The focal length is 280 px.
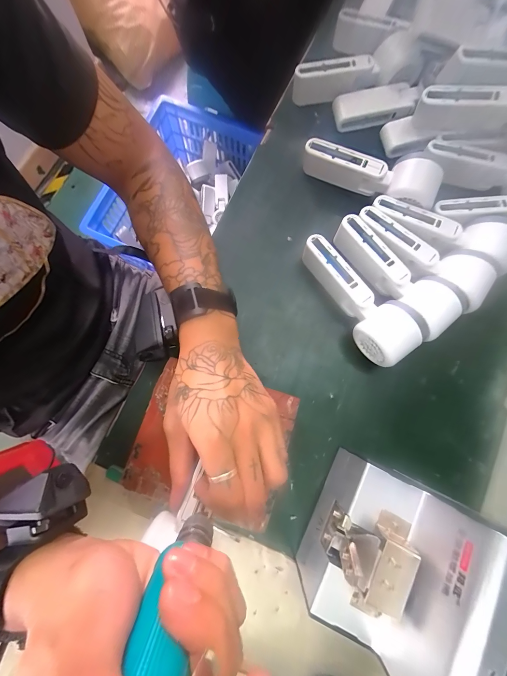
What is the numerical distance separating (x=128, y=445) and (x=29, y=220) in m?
0.243

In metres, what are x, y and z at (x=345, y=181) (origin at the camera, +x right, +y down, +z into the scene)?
(0.117, -0.198, 0.350)

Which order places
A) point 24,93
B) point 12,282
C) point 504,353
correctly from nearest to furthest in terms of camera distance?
point 24,93 → point 12,282 → point 504,353

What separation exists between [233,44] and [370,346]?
744 millimetres

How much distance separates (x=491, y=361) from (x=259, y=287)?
287 millimetres

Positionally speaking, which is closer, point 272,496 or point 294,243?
point 272,496

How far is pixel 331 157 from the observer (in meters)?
0.335

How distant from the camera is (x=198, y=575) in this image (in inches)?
5.22

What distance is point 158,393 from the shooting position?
279mm

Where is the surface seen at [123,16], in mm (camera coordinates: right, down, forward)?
(-478, -1188, 1020)

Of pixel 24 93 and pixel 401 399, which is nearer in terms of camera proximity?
pixel 24 93

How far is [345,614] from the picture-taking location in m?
0.212

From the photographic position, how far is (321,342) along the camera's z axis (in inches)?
13.12

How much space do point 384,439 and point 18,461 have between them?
100.6 cm

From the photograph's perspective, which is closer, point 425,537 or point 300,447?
point 425,537

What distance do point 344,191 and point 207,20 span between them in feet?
1.865

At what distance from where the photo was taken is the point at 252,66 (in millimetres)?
614

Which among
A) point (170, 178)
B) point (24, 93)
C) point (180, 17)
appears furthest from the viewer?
point (180, 17)

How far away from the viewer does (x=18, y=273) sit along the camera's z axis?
10.09 inches

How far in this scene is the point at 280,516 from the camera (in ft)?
0.974

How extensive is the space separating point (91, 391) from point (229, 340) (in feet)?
0.895

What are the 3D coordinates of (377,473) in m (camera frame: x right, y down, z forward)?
(0.105, 0.116, 0.235)

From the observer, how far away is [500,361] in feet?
1.055
